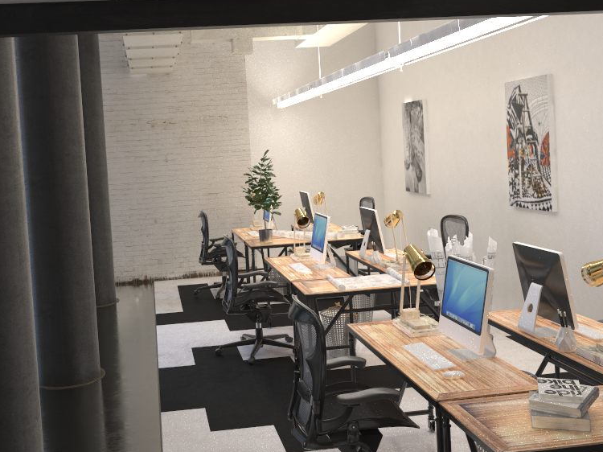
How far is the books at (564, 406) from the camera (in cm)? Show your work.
Edge pixels: (529, 392), (595, 400)
True size ≈ 26.1 cm
Apparent size = √((595 − 529)² + (400 − 392)²) = 66 px
Focal length ≈ 710 px
Depth = focal length × true size ÷ apparent size = 710 × 26.1 ÷ 66 = 280.8 cm
